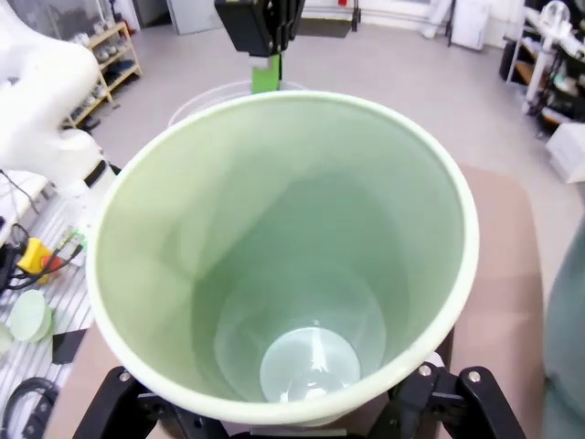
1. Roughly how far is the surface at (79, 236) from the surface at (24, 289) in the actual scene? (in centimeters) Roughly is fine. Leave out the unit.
22
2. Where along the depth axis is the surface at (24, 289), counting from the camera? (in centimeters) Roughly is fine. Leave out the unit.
57
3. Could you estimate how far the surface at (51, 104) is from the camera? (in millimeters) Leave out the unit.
375
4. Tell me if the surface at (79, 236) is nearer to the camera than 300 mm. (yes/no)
No
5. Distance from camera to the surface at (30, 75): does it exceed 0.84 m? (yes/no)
No
